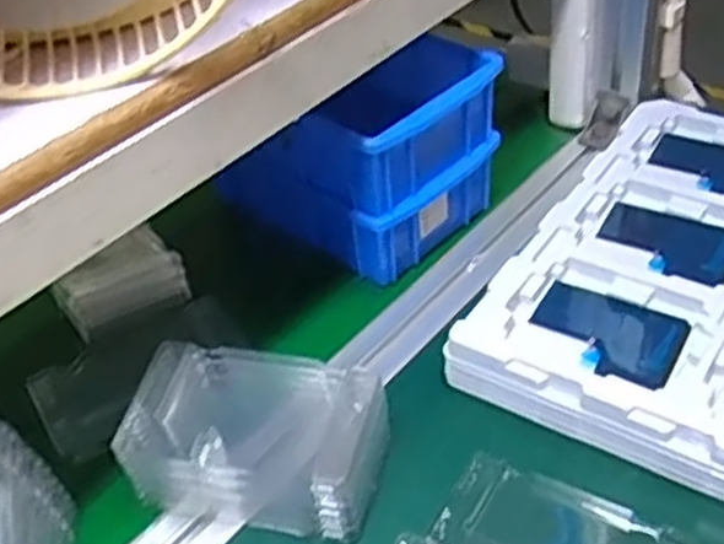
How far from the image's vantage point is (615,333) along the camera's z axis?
538mm

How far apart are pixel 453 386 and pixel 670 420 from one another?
0.14 meters

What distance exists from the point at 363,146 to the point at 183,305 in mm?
161

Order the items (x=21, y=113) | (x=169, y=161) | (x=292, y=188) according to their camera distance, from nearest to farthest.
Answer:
(x=21, y=113)
(x=169, y=161)
(x=292, y=188)

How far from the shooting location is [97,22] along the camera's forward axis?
1.405ft

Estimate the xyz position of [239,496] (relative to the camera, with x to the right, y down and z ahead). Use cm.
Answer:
(-6.5, 12.1, 50.0)

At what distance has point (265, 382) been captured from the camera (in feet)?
1.69

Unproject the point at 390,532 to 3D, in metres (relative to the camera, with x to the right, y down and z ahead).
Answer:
(0.016, 0.139, 0.488)

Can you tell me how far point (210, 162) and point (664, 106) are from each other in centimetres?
41.0

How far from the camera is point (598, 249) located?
1.970 feet

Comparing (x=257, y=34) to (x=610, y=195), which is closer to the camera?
(x=257, y=34)

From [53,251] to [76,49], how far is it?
95mm

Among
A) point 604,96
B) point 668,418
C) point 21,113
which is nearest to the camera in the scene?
point 21,113

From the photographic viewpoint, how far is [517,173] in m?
0.87

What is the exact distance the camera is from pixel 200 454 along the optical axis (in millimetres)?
476

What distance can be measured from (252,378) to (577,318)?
19.9 cm

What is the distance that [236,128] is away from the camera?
1.501 ft

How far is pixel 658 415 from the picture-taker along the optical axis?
19.09 inches

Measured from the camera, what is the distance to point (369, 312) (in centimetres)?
80.2

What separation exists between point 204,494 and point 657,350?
26.6cm

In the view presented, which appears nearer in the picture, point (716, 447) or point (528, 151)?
point (716, 447)

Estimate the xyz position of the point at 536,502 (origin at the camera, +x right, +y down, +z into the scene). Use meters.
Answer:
(0.097, 0.128, 0.503)

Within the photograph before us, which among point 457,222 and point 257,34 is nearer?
point 257,34
